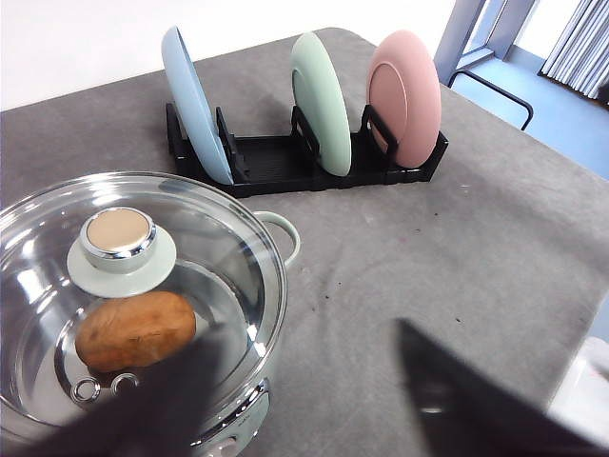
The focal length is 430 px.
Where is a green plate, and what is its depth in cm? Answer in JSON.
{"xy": [322, 100], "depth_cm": 52.5}
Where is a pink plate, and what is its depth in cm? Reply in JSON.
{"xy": [404, 90], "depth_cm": 59.0}
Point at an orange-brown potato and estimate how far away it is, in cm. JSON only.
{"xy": [135, 328], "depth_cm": 34.6}
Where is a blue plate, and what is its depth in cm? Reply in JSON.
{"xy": [190, 95], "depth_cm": 47.5}
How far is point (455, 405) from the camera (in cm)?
8.7
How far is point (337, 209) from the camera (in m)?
0.637
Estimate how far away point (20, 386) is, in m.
0.339
